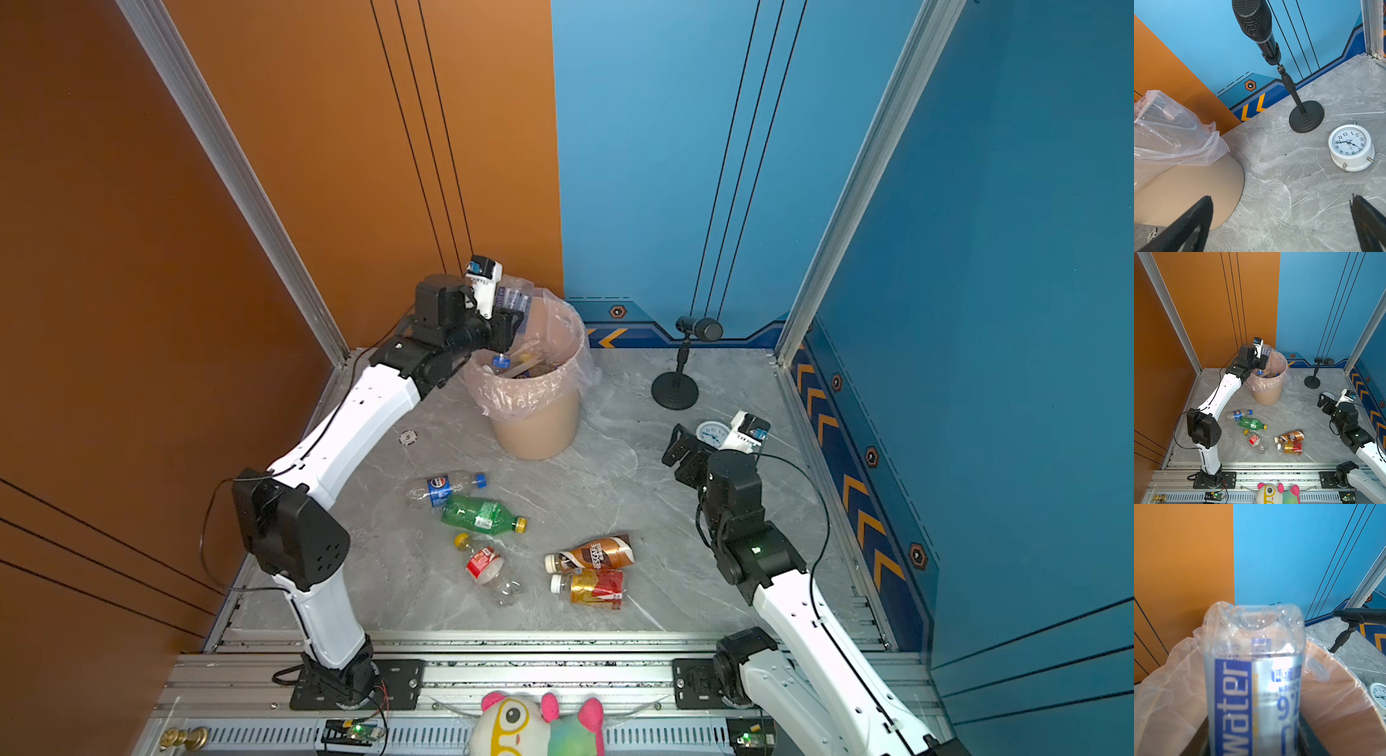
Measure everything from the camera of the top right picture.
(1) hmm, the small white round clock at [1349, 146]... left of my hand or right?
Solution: right
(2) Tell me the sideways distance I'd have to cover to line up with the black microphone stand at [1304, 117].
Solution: 7.6 cm right
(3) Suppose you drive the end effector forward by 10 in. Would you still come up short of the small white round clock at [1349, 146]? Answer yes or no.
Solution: no
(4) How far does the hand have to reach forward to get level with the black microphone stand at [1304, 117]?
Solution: 32.7 cm
